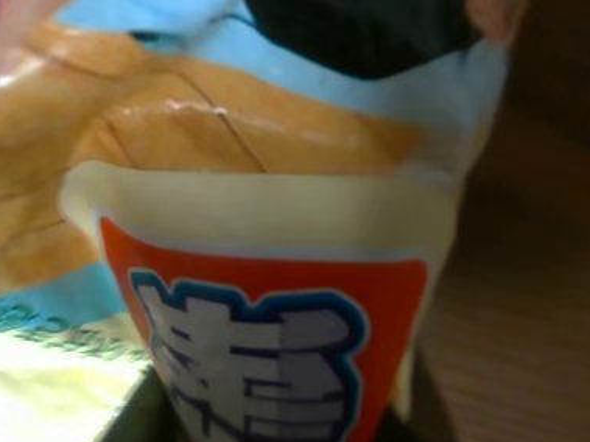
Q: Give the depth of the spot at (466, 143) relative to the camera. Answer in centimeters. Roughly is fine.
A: Roughly 10 cm.
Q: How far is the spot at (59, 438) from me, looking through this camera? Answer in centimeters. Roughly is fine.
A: 12 cm from the camera.
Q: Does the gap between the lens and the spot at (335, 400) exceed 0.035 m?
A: yes
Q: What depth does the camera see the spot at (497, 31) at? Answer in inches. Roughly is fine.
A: About 4 in.
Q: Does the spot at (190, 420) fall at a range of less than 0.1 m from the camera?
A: yes
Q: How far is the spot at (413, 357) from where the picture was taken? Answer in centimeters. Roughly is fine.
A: Its depth is about 12 cm.
